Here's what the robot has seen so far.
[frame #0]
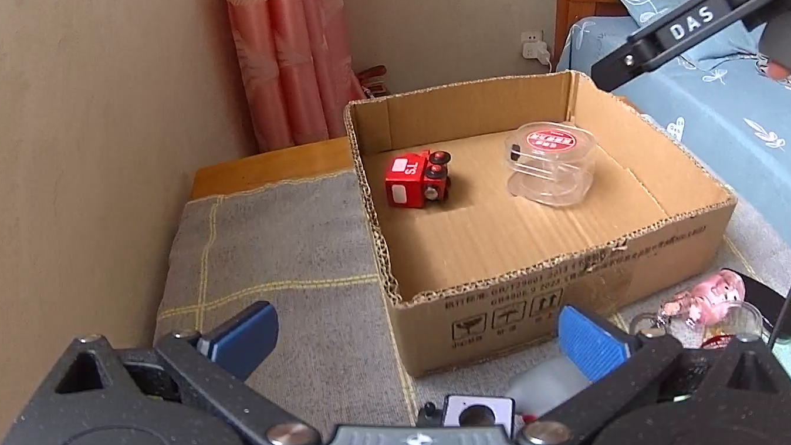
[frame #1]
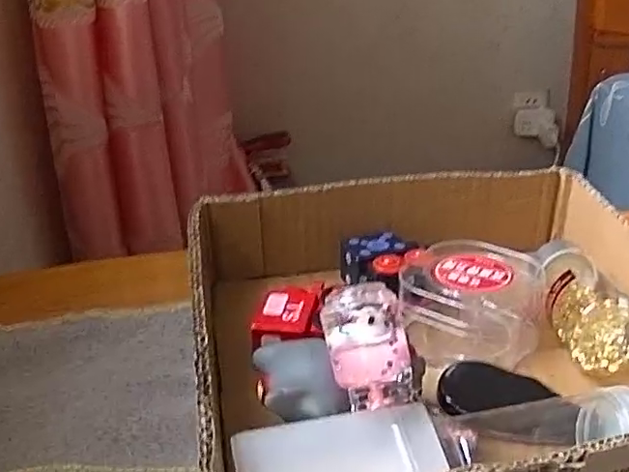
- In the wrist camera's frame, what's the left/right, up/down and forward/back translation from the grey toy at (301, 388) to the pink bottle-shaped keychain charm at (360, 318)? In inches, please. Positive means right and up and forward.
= (1, 1, 0)
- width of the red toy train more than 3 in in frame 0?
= no
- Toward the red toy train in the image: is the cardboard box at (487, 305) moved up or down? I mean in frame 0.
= up
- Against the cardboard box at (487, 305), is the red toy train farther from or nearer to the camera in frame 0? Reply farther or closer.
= farther
